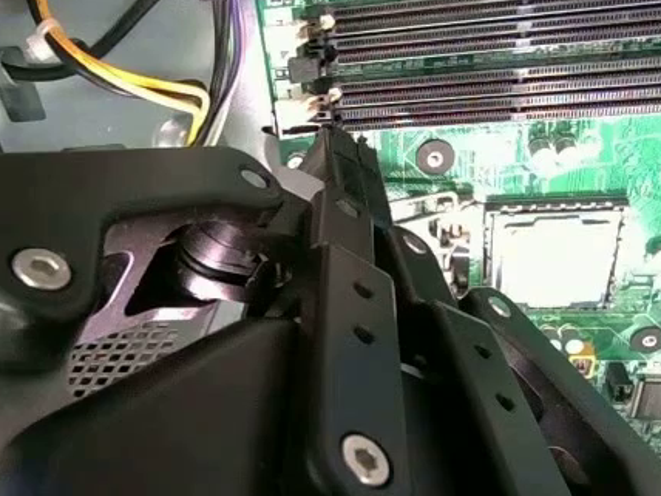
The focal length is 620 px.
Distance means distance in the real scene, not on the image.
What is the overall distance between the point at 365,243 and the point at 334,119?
0.07 m

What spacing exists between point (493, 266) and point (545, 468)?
0.434 feet

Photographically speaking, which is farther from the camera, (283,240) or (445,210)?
(445,210)

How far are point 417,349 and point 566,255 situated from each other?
0.371 feet

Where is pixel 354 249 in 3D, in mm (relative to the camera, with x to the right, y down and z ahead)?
(4, 0, 117)

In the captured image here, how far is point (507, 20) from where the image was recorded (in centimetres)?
16.9

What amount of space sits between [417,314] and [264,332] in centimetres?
3.6

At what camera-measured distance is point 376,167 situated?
16.6cm

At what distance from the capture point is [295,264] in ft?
0.38

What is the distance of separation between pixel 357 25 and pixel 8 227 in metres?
0.12

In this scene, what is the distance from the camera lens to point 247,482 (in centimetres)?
6.5

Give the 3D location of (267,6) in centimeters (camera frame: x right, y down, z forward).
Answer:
(-1.8, -6.9, 17.8)

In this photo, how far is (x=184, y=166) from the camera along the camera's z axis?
11.1 centimetres

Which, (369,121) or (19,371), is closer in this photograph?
(19,371)

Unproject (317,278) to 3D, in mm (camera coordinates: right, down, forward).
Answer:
(-2, 5, 98)

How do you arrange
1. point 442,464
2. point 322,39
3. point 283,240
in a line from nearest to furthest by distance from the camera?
point 442,464 < point 283,240 < point 322,39

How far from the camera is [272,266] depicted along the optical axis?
0.395 feet

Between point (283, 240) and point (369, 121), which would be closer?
point (283, 240)

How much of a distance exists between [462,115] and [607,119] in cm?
4.2

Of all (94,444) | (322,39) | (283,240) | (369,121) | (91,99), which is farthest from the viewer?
(91,99)

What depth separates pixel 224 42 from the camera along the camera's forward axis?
17.6 centimetres

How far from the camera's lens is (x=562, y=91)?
0.583 ft

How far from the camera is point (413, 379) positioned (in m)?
0.10
